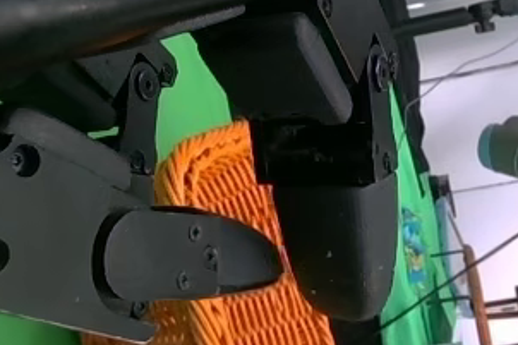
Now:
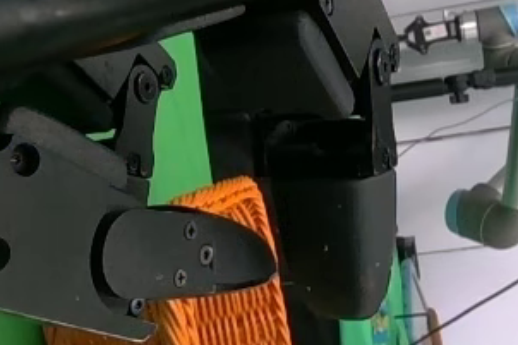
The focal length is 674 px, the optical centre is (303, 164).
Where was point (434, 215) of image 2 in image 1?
[467, 152]
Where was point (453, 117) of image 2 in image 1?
[480, 49]
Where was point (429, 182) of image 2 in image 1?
[459, 119]
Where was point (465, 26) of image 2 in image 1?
out of view
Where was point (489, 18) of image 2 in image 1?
out of view
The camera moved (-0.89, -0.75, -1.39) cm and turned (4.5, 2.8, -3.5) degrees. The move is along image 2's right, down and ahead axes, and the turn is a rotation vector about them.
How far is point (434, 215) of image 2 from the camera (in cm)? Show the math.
Same point in image 1: (467, 152)
Lens distortion: small
With the camera's turn undone = (467, 152) rotated by (-4.5, -2.8, 3.5) degrees = (432, 214)
Shift in x = 432 - 434 = -2 px, too small to triangulate
Estimated depth: about 218.8 cm
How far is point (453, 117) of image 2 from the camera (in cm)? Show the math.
Same point in image 1: (480, 49)
Lens distortion: small
With the camera's turn undone = (480, 49) rotated by (-4.5, -2.8, 3.5) degrees = (449, 114)
Shift in x = 449 - 453 = -4 px, too small to triangulate
Estimated depth: about 211.3 cm
